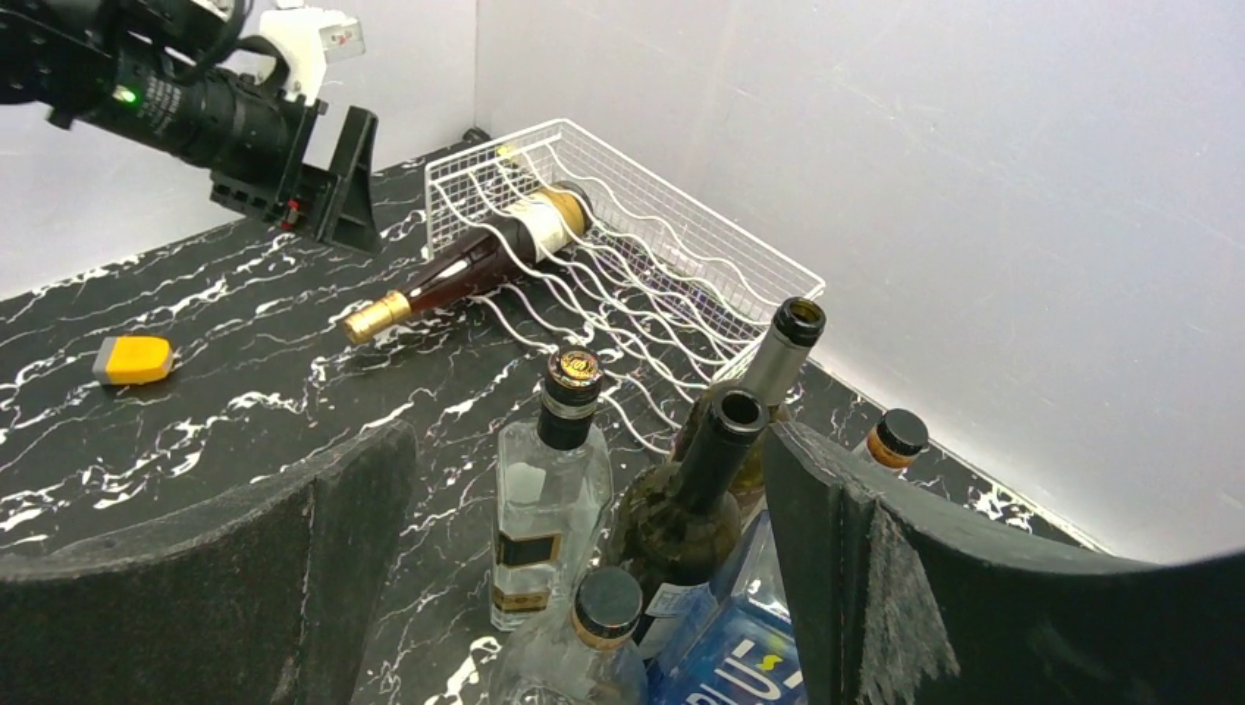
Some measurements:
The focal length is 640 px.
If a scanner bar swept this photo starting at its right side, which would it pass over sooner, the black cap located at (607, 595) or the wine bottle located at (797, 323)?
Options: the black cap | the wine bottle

the wine bottle

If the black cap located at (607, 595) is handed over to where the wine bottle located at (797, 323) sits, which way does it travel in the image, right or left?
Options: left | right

right

